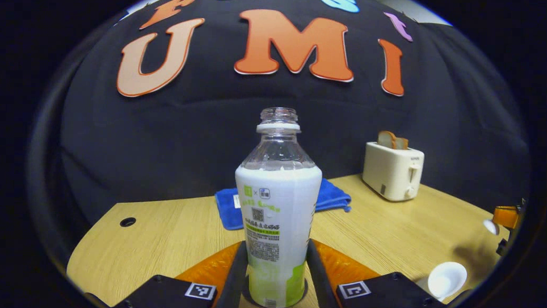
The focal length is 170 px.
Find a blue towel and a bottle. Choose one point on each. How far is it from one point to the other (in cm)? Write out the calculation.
Blue towel: pixel (333, 198), depth ≈ 35.3 cm
Bottle: pixel (279, 176), depth ≈ 9.1 cm
Difference across the image ≈ 13.8 cm
Depth difference = 35.3 - 9.1 = 26.2 cm
Total distance = √(difference across the image² + depth difference²) = √(13.8² + 26.2²) = 29.6 cm
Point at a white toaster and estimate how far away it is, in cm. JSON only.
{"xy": [394, 165], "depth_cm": 32.9}
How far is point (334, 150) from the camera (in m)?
0.460
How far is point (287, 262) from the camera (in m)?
0.108
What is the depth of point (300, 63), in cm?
35.0
